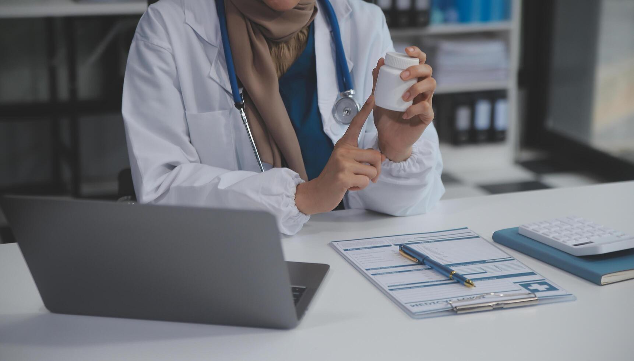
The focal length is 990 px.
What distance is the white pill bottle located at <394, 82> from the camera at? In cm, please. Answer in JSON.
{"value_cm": 153.6}

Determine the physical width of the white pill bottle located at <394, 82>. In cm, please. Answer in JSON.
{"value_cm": 5.8}

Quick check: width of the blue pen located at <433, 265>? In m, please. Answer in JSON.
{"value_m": 0.011}

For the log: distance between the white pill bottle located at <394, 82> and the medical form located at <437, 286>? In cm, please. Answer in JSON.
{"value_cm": 33.0}

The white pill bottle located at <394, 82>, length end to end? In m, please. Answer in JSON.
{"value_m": 0.090}

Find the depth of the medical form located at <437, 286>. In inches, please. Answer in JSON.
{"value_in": 55.9}

